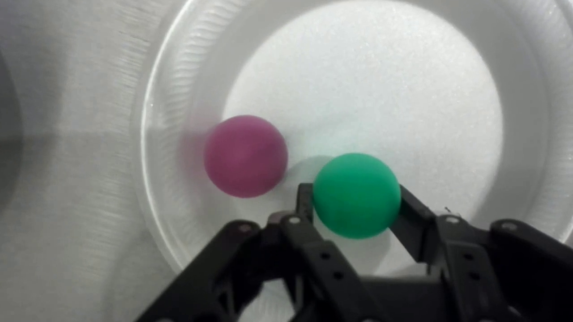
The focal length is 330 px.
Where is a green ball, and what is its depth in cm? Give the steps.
Pixel: (357, 196)
Endpoints: (313, 196), (400, 196)
Size in the image = 400 − 313 = 87 px
Physical size ≈ 3.9 cm
Distance = focal length × physical size / size in the image = 330 × 3.9 / 87 = 14.8 cm
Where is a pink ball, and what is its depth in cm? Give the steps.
Pixel: (245, 158)
Endpoints: (203, 156), (287, 156)
Size in the image = 287 − 203 = 84 px
Physical size ≈ 4.0 cm
Distance = focal length × physical size / size in the image = 330 × 4.0 / 84 = 15.7 cm
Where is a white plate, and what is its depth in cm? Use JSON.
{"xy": [424, 83], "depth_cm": 17.5}
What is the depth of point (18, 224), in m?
0.185
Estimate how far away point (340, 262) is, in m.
0.095
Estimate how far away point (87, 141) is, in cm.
17.5
